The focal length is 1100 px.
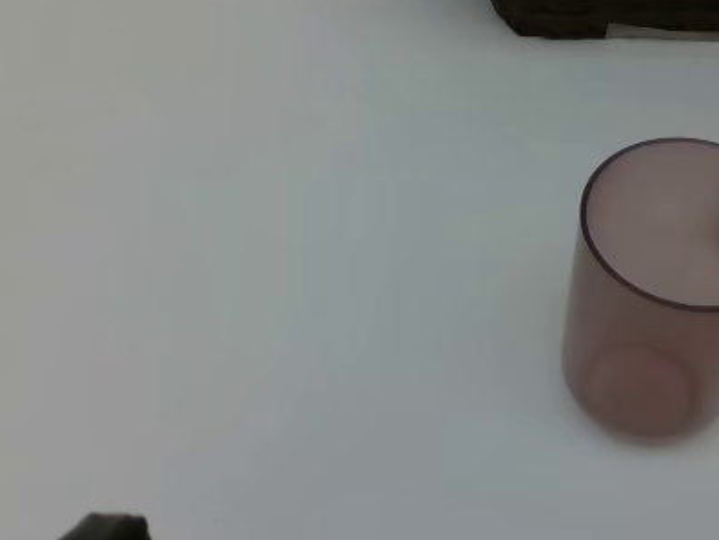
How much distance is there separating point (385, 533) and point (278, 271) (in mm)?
120

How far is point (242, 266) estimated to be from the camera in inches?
17.50

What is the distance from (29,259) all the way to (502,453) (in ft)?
0.666

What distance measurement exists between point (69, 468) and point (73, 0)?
0.840 ft

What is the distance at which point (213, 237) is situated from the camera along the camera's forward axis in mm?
454

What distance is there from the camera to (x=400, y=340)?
0.418 metres

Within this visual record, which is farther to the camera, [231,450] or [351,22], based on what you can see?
[351,22]

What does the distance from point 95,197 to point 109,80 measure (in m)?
0.071

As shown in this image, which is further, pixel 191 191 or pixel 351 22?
pixel 351 22

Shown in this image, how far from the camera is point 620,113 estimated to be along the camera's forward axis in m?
0.488

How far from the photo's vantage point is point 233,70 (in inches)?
20.34

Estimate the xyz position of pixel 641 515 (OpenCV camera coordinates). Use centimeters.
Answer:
(9.6, 8.3, 36.9)

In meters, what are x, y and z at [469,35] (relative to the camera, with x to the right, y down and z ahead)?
(0.052, -0.112, 0.525)

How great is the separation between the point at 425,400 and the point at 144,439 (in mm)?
100

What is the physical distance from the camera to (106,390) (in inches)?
16.20

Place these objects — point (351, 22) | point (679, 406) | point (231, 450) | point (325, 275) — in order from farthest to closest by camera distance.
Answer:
point (351, 22), point (325, 275), point (231, 450), point (679, 406)

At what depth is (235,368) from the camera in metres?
0.414

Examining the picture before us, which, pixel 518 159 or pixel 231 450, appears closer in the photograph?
pixel 231 450

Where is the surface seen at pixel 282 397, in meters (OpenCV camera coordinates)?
(-0.028, 0.046, 0.406)

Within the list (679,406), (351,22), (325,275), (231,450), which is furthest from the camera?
(351,22)

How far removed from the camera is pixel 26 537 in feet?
1.237

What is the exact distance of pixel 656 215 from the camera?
361mm

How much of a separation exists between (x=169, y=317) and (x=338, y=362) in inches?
2.70
